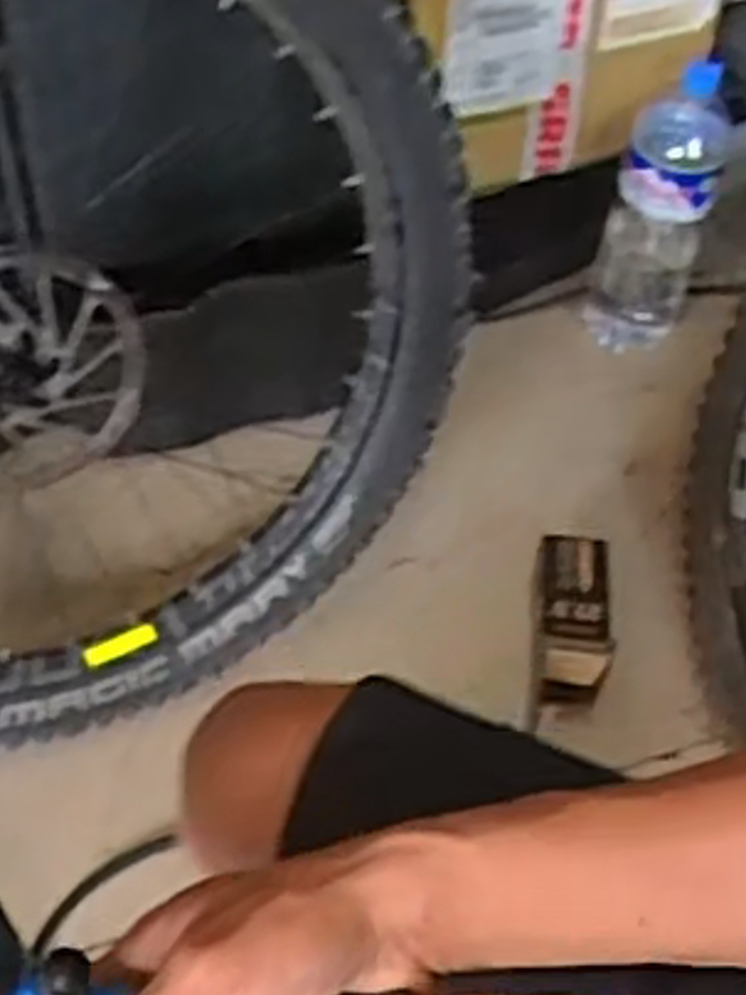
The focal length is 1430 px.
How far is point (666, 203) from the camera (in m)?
1.273
